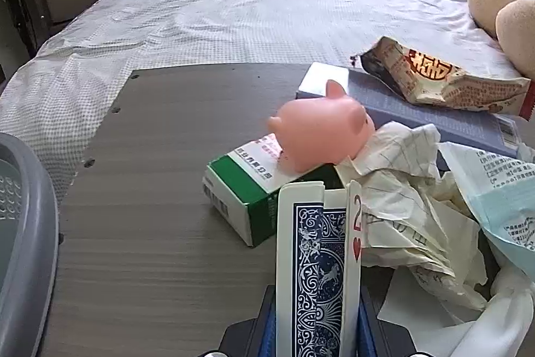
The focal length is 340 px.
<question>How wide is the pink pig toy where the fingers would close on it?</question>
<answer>4.1 centimetres</answer>
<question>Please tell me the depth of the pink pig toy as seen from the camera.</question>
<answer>13.7 centimetres</answer>
